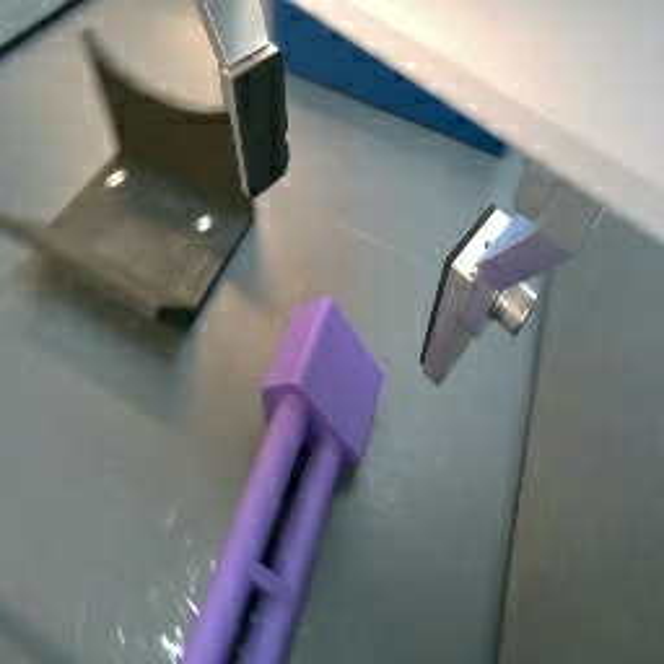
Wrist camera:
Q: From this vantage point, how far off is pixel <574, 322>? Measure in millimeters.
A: ~248 millimeters
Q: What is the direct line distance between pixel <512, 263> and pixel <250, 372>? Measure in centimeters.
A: ~17.5 centimeters
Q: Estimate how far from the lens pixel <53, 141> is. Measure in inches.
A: ~12.8 inches
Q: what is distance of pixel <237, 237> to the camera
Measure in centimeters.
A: ~28.3 centimeters
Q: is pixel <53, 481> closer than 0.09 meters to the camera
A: no
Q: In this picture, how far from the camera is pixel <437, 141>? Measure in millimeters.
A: ~357 millimeters
